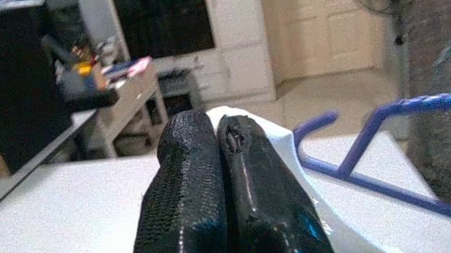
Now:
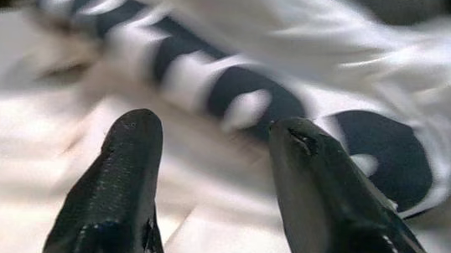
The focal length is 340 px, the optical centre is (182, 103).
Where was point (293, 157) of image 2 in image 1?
on the gripper
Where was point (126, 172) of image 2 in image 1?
on the gripper
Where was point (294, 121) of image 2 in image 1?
on the gripper
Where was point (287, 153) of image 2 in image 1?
on the gripper
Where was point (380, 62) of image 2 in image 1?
out of view
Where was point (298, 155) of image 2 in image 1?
on the gripper
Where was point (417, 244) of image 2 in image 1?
on the gripper
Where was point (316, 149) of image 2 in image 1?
on the gripper
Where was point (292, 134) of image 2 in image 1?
on the gripper
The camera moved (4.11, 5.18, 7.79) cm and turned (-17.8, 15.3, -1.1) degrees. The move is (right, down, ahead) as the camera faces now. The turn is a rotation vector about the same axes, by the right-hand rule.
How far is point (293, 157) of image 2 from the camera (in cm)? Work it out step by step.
In image 1: it moves with the camera, so can't triangulate
Depth ≈ 8.2 cm
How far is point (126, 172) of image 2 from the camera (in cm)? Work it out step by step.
In image 1: it moves with the camera, so can't triangulate
Depth ≈ 6.7 cm
